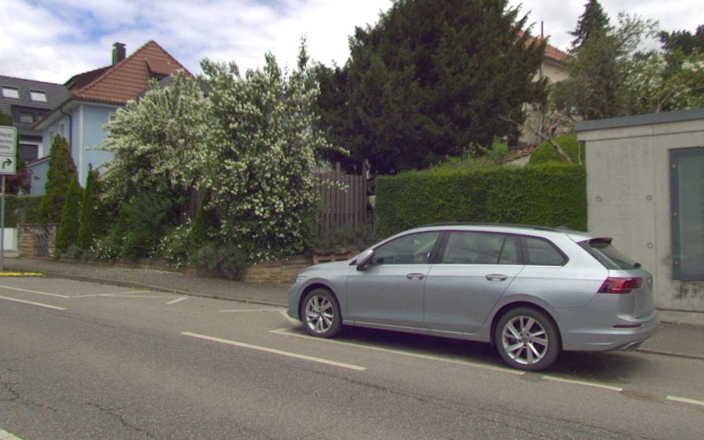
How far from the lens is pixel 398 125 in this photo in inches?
553

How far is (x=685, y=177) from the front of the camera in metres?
7.97

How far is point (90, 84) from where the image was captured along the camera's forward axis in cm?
3317

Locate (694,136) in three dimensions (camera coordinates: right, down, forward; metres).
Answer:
(4.86, -1.16, 7.86)

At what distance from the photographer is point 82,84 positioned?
32.9 m

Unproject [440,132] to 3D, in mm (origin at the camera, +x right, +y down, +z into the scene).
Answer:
(2398, -2305, 14975)

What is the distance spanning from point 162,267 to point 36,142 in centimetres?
3197

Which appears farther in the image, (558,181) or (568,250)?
(558,181)

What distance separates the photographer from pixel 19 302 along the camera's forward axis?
10242 millimetres

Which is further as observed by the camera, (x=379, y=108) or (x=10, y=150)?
(x=10, y=150)

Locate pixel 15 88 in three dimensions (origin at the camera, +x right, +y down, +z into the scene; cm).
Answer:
(-2695, -1028, 4406)

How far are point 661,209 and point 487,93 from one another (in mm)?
7023

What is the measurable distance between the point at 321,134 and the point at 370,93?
2.37m

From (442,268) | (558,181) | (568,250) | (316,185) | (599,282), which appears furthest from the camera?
(316,185)

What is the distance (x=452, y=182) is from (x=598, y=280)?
4.88 metres

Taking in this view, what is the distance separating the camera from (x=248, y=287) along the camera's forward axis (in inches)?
500

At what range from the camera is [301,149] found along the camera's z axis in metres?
13.5

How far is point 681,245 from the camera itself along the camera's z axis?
8023 millimetres

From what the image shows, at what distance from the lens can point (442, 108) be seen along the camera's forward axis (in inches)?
611

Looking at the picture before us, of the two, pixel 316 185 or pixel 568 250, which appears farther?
pixel 316 185

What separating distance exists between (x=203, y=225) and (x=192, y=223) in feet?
3.41

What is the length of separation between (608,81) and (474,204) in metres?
10.1

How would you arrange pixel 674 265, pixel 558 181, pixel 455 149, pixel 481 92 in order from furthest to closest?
pixel 455 149 → pixel 481 92 → pixel 558 181 → pixel 674 265
